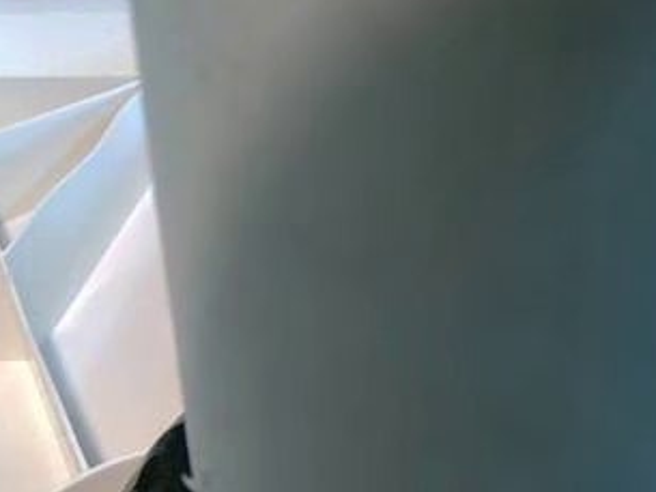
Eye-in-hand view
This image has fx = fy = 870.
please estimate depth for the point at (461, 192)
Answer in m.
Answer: From where the picture was taken, the point at (461, 192) is about 0.050 m away.
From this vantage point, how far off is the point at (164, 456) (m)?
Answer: Along the camera's viewing axis, the point at (164, 456) is 0.072 m out.
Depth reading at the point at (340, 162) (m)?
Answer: The range from the camera to the point at (340, 162) is 0.051 m.
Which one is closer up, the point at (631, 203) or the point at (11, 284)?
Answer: Comparing the point at (631, 203) with the point at (11, 284), the nearer to the camera is the point at (631, 203).
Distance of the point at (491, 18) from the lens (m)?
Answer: Along the camera's viewing axis, the point at (491, 18) is 0.046 m out.
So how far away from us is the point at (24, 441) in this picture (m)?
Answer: The point at (24, 441) lies at roughly 0.242 m from the camera.
